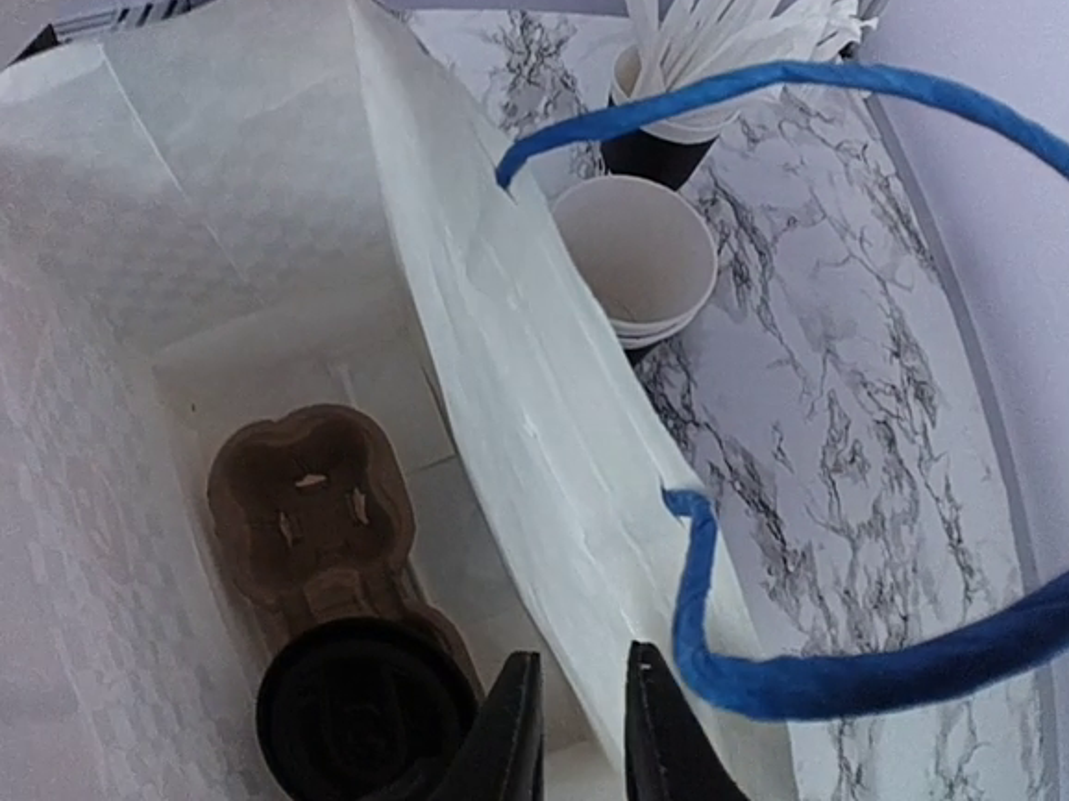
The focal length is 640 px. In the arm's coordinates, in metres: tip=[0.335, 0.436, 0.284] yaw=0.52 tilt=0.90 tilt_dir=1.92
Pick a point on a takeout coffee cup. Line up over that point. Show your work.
Takeout coffee cup: at (638, 245)
Spot straight below the gripper: (481, 641)
Gap right in the image: about 0.074 m
Gap up in the image: about 0.212 m
Image right, in the arm's axes = (cos(yaw), sin(yaw)) = (cos(0.52), sin(0.52)) = (0.868, 0.497)
Image up, in the arm's axes = (-sin(yaw), cos(yaw)) = (-0.497, 0.868)
Move = gap right * image right + gap up * image up = 0.074 * (0.868, 0.497) + 0.212 * (-0.497, 0.868) = (-0.041, 0.221) m
Goal = tip + move = (0.335, 0.436) + (-0.041, 0.221) = (0.294, 0.657) m
Length of the move = sqrt((-0.041)^2 + 0.221^2) = 0.225 m
Already lined up (within 0.02 m)? 0.225 >= 0.02, so no
